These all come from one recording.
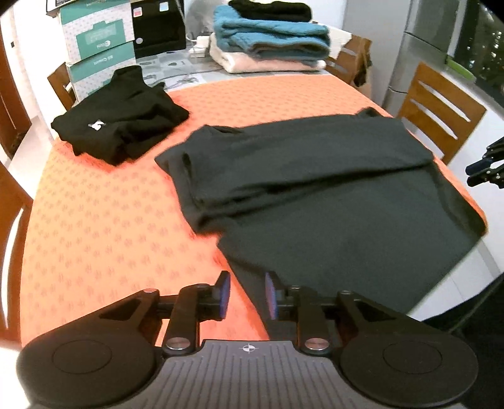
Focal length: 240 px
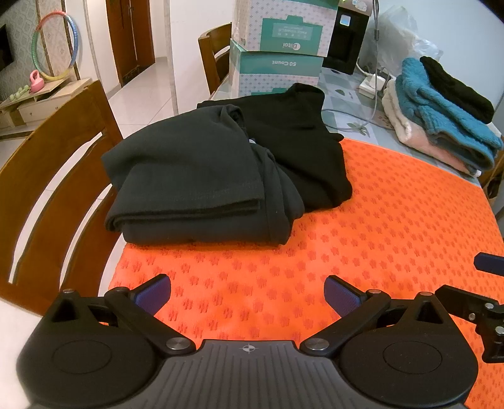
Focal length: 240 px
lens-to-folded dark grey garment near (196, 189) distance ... 24 centimeters
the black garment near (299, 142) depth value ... 35 centimeters
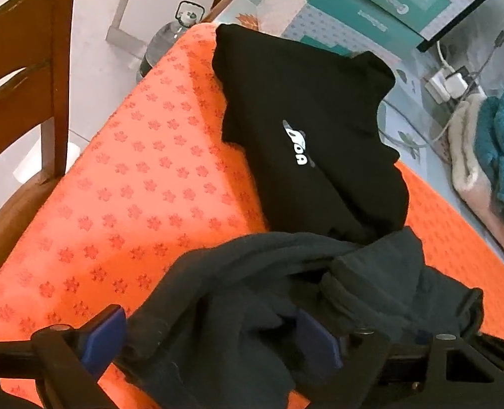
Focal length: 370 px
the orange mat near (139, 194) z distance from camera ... 29 centimeters
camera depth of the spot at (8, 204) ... 56 centimeters
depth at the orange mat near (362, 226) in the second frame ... 32 centimeters
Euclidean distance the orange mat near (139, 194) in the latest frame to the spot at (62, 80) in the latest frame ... 28 centimeters
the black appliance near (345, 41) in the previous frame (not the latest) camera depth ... 64 centimeters
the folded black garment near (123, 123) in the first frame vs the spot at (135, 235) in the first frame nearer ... The spot at (135, 235) in the first frame
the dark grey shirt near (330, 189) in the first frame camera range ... 30 centimeters
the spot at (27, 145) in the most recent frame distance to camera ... 100 centimeters
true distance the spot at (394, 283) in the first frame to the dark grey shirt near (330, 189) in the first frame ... 15 centimeters
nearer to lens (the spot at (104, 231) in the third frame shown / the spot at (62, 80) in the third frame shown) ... The spot at (104, 231) in the third frame shown
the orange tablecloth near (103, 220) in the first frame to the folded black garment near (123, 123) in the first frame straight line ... 16 centimeters
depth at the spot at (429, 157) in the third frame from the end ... 35 centimeters
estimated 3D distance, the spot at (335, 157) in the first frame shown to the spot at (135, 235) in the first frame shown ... 28 centimeters
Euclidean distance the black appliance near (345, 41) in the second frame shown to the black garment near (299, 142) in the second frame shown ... 67 centimeters
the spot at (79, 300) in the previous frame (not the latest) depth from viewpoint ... 7 centimeters
